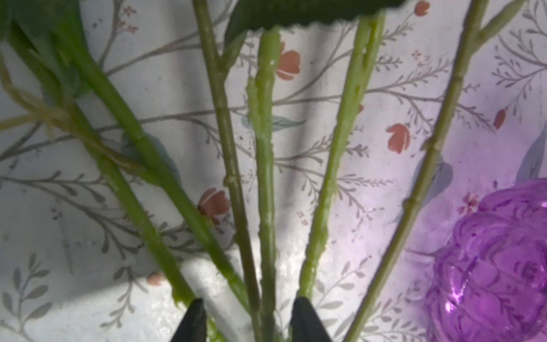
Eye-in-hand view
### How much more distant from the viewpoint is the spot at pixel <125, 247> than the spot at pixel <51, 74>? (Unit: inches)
0.8

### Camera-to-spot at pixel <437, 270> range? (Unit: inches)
5.8

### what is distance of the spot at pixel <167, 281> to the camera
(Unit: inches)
4.4

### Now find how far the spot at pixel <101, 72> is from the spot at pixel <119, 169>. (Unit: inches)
1.1

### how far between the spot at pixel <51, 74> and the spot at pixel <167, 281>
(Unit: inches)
2.9

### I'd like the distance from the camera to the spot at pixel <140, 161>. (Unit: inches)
3.9

